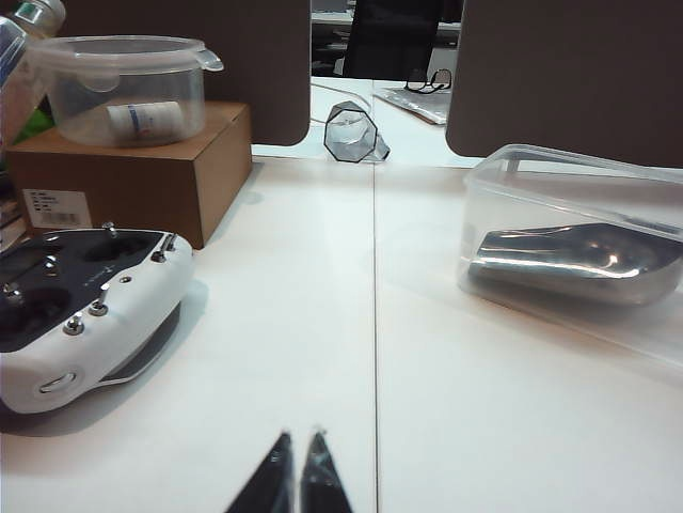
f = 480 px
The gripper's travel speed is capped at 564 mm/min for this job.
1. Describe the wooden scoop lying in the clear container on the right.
The scoop in the clear container is shiny metal, not wooden.
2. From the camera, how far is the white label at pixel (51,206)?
Approx. 46.9 centimeters
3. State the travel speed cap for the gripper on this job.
The gripper's travel speed is capped at 564 mm/min.
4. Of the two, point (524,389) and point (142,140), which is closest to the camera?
Point (524,389)
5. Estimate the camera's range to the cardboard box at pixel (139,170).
Approx. 44.7 centimeters
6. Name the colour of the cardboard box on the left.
Brown
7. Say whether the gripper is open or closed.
Nearly closed
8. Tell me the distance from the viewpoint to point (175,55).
Approx. 44.7 centimeters
